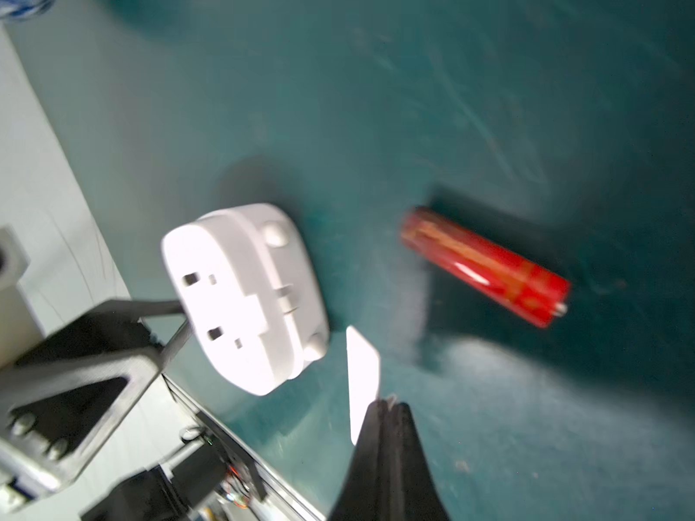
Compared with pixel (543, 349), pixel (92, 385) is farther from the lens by 0.101 meters.
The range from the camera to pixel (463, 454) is 0.128 meters.
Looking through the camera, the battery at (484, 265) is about 0.078 meters away.
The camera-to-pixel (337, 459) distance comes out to 0.216 meters.
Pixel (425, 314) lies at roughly 0.116 meters from the camera.
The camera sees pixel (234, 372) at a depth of 0.172 meters.
